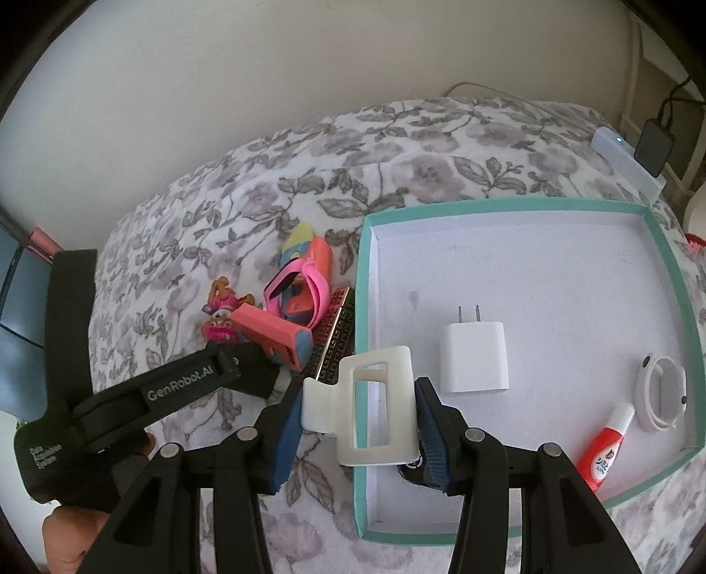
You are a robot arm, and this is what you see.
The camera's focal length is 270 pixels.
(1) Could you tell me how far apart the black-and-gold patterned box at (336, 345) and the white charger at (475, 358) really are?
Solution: I'd say 95 mm.
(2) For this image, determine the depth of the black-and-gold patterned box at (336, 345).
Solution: 191 mm, roughly.
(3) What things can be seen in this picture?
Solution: Gripper, white handle-like object, teal-edged tray, white charger, red tube, white band, pink watch-like band, small toys, patterned box, floral cloth
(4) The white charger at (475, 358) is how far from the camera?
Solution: 147 mm, roughly.
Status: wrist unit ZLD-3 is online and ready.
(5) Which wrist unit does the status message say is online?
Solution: The wrist unit that is online is ZLD-3.
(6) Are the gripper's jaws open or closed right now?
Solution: The jaws are partly open, with a white object between them.
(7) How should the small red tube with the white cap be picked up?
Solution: Grip it gently around the middle so the tube isn't squeezed and the cap stays on.
